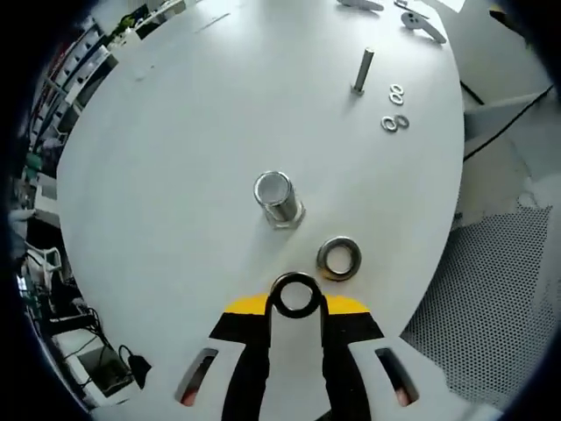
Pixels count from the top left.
* **depth to point (155,217):** 15.7 cm.
* **point (155,217) ↔ point (331,245) distance:** 17.8 cm.
* **point (211,124) camera range:** 16.9 cm.
* **greater camera distance (point (367,322), point (327,174)):** Point (327,174).
* **measured depth of point (425,119):** 15.8 cm.
* **depth reading for point (323,157):** 15.6 cm.
* **camera range to point (331,245):** 14.4 cm.
